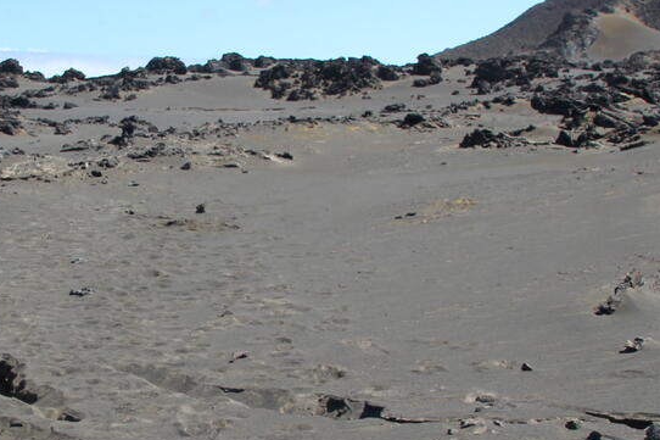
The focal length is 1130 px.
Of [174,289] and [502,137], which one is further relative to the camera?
[502,137]

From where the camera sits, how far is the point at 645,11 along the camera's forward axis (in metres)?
42.3

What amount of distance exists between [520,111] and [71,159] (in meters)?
9.99

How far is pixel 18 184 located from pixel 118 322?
7.04 meters

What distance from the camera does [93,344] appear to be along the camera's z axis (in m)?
7.27

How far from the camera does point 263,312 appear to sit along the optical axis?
828cm

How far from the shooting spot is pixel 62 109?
2476 cm

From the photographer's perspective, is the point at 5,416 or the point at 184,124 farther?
the point at 184,124

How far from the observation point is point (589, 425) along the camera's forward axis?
525 cm

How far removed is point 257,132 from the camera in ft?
65.3

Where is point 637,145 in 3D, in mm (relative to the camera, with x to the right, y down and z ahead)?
(4517, -1080, 17600)

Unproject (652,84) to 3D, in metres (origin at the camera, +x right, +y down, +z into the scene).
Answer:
(7.12, -2.99, 26.62)

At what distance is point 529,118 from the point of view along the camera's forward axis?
22.2m

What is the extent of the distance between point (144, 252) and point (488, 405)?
5.62m

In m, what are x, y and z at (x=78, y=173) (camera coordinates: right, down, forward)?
(-3.48, -0.65, 15.39)

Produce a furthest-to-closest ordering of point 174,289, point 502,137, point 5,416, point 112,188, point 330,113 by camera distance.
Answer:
point 330,113 → point 502,137 → point 112,188 → point 174,289 → point 5,416

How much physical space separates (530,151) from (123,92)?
12353 mm

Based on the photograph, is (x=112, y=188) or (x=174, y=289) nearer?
(x=174, y=289)

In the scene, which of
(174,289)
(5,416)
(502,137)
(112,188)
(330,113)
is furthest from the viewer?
(330,113)

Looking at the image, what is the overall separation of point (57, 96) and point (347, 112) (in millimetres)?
8127

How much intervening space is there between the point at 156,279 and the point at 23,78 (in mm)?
22496

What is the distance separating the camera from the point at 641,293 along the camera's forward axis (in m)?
8.02

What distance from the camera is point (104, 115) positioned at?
23473 mm
